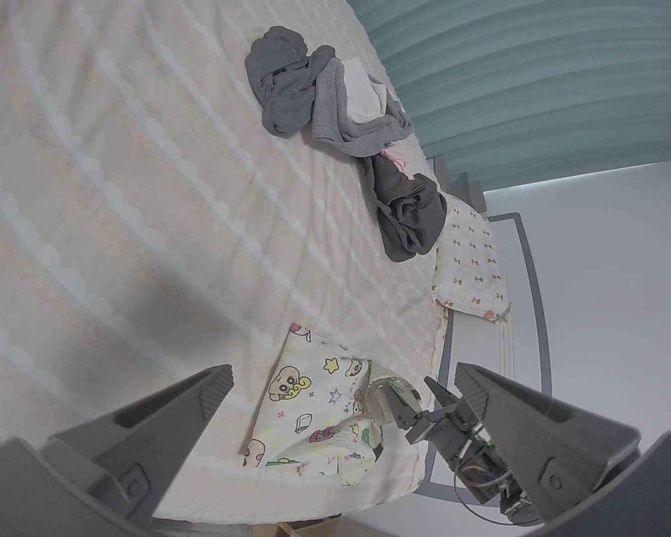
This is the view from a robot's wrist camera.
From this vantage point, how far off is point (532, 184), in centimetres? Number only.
127.3

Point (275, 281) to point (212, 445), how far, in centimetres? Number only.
20.7

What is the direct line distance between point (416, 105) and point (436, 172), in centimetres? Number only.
45.0

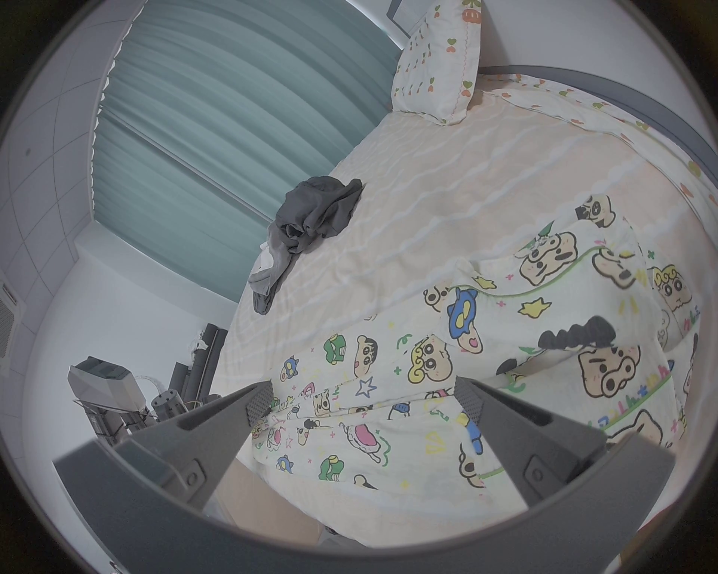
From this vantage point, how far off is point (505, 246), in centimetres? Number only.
17.0

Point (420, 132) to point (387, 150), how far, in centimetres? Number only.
12.6

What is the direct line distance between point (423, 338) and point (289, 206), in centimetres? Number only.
47.4

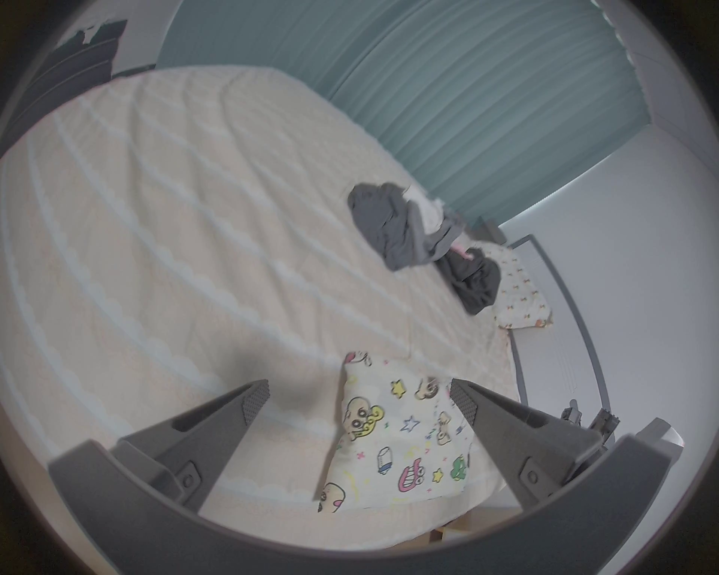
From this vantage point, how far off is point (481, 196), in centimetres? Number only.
137.1

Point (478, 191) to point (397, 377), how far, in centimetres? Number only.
170.8

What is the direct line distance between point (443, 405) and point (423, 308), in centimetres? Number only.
21.7

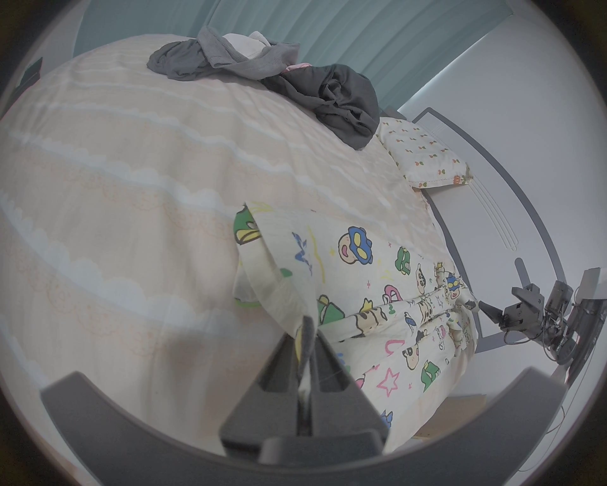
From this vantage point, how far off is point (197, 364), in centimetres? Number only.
6.4

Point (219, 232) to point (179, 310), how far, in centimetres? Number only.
5.5

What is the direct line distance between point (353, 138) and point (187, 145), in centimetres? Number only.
38.9

